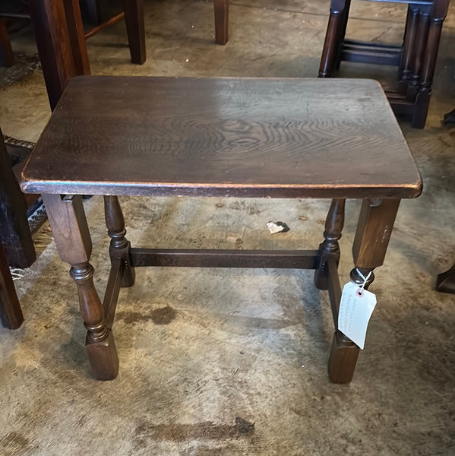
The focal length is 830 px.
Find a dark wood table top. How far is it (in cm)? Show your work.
Location: (222, 140)
Edges: (39, 140), (404, 140)
Size in the image = 404 - 39 = 365 px
Physical size: about 54.9 cm
Distance from the camera = focal length * physical size / size in the image = 830 * 54.9 / 365 = 124.8 cm
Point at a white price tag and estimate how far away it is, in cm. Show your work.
Location: (355, 312)
Edges: (354, 343), (356, 283)
Size in the image = sqrt((356 - 354)^2 + (343 - 283)^2) = 60 px
Physical size: about 9.4 cm
Distance from the camera = focal length * physical size / size in the image = 830 * 9.4 / 60 = 130.0 cm
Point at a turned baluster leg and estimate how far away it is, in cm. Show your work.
Location: (83, 280)
Edges: (58, 194), (109, 378)
Size in the image = sqrt((109 - 58)^2 + (378 - 194)^2) = 191 px
Physical size: about 29.9 cm
Distance from the camera = focal length * physical size / size in the image = 830 * 29.9 / 191 = 129.9 cm
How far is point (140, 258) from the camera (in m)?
1.586
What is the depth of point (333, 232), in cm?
156.3
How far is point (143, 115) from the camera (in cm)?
130.4
